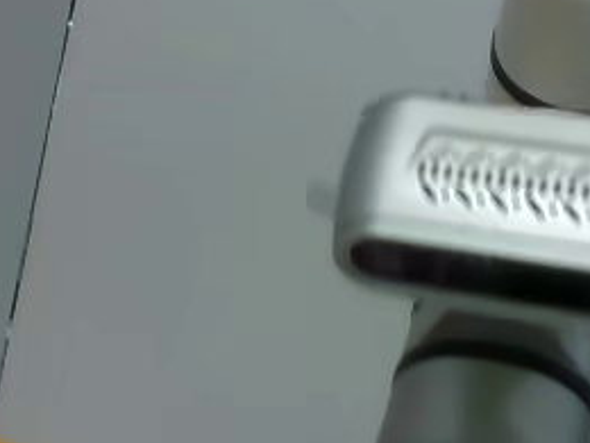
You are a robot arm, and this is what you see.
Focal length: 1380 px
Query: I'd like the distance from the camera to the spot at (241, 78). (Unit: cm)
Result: 94.2 centimeters
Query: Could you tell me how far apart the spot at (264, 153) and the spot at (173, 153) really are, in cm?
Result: 6.2 centimeters
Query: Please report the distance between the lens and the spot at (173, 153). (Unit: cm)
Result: 94.1 centimeters
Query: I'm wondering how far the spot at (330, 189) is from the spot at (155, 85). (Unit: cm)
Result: 13.9 centimeters
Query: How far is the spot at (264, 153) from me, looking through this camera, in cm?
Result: 93.9 centimeters
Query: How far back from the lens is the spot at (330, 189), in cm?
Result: 93.6 centimeters
